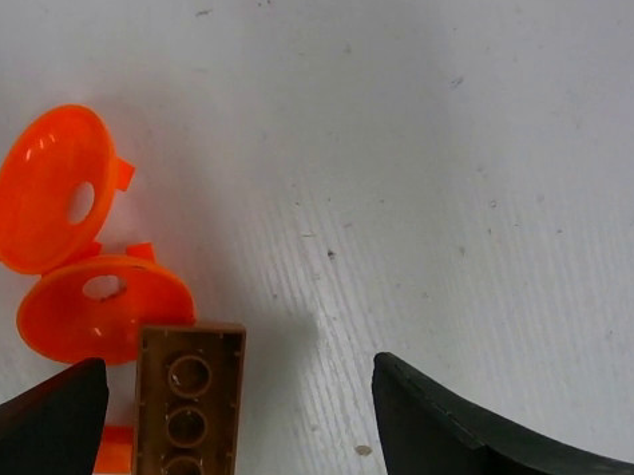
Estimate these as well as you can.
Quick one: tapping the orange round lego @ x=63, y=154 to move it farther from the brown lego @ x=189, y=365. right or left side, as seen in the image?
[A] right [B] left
A

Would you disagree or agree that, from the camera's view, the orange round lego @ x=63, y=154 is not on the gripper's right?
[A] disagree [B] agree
B

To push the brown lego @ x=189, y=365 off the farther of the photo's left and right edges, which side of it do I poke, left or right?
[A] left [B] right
A

